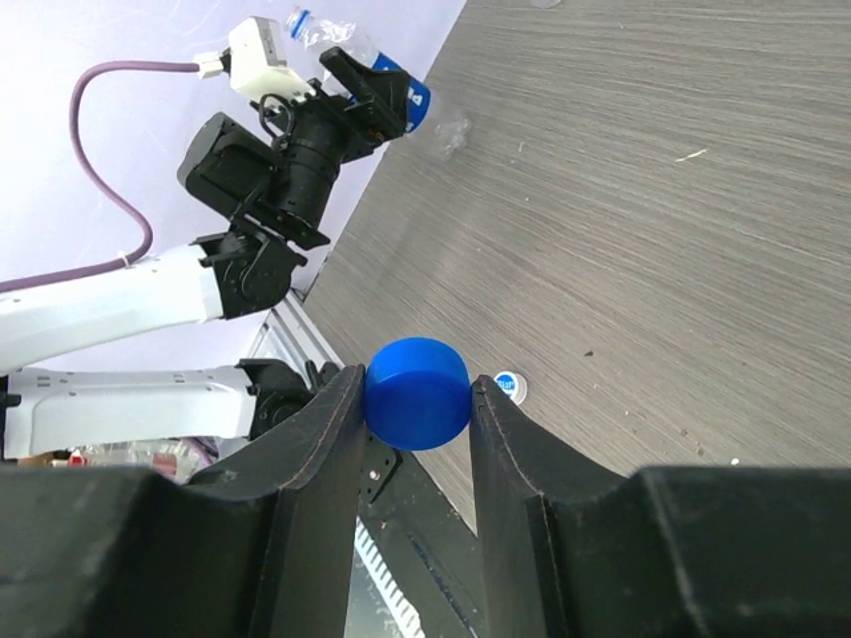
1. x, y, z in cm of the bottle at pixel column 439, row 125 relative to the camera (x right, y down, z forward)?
1.5, -24.7, 66.4
